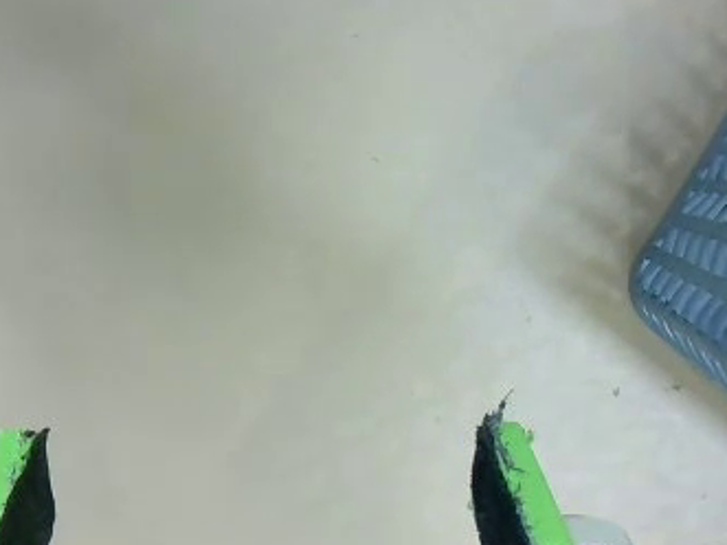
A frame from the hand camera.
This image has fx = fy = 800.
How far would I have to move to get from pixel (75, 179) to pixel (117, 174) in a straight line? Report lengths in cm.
1.7 cm

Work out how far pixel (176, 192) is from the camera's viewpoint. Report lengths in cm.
28.1 cm

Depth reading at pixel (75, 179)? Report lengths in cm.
27.9 cm

